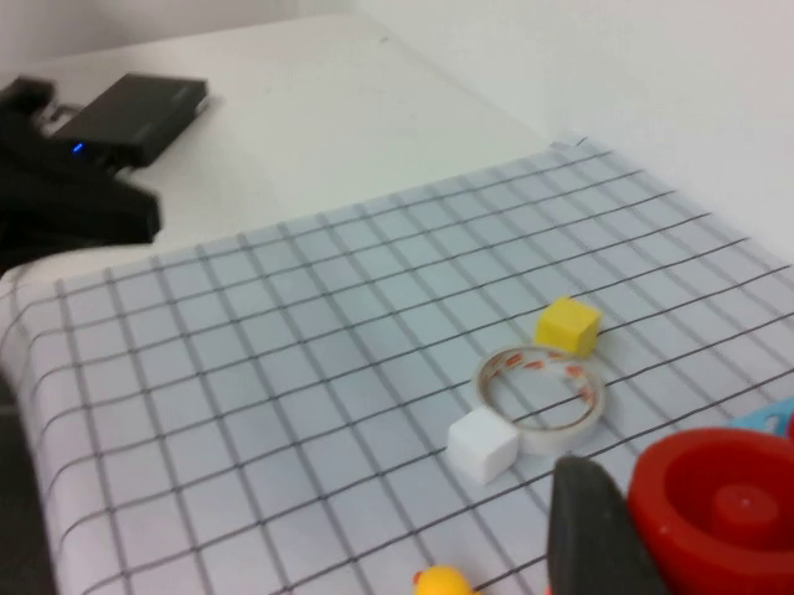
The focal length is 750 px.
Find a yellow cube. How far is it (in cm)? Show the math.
Location: (568, 322)
Edges: (540, 316), (597, 334)
Size in pixels = √((597 - 540)² + (334 - 316)²) = 60 px
Actual size ≈ 4.6 cm
Depth = focal length · actual size / size in pixels = 750 · 4.6 / 60 = 57.5 cm
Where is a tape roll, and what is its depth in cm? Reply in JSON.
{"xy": [539, 440], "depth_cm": 48.5}
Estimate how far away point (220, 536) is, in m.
0.445
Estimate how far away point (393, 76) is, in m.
0.997
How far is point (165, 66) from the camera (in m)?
1.014
